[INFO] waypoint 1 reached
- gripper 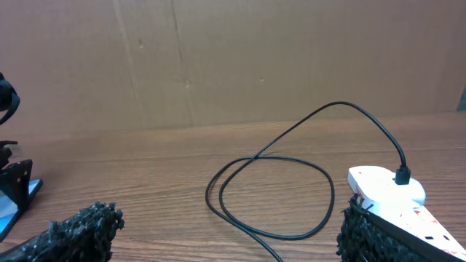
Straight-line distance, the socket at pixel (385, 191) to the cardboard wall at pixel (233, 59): 42.7 cm.
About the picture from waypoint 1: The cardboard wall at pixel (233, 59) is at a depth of 58.0 cm.
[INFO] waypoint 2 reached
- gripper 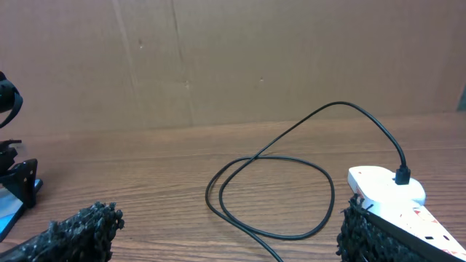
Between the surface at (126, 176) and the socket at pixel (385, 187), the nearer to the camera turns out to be the socket at pixel (385, 187).
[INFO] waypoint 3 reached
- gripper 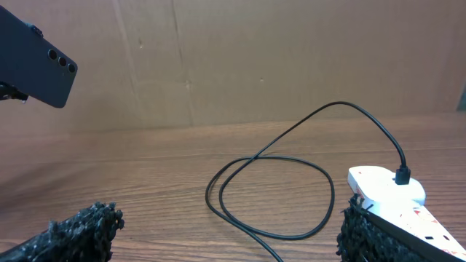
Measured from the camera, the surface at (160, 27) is 56.8 cm away.
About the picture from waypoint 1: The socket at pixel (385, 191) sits 28.1 cm from the camera.
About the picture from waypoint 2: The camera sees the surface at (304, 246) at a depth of 29.0 cm.
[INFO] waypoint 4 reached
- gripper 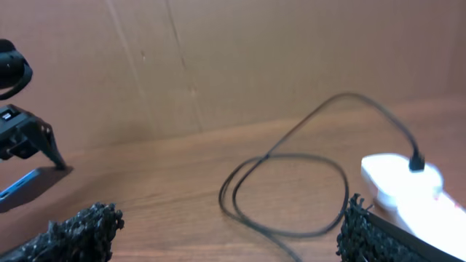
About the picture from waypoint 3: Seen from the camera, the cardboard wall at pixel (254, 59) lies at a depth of 57.5 cm.
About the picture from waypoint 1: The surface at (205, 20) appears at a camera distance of 55.0 cm.
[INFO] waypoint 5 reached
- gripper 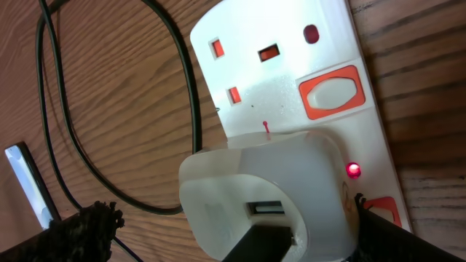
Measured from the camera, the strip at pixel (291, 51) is 8.9 cm away.
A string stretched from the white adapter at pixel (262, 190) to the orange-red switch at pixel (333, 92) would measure 4.5 cm.
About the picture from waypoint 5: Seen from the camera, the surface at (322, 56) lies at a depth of 8.6 cm.
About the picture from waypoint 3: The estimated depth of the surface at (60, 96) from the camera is 33.9 cm.
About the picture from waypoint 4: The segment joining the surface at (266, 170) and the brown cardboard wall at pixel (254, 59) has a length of 28.2 cm.
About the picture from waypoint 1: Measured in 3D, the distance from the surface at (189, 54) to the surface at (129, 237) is 42.7 cm.
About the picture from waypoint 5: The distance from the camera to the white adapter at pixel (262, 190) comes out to 7.5 cm.
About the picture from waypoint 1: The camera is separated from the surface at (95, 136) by 69.0 cm.
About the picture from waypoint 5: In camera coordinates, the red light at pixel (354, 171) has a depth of 9.2 cm.
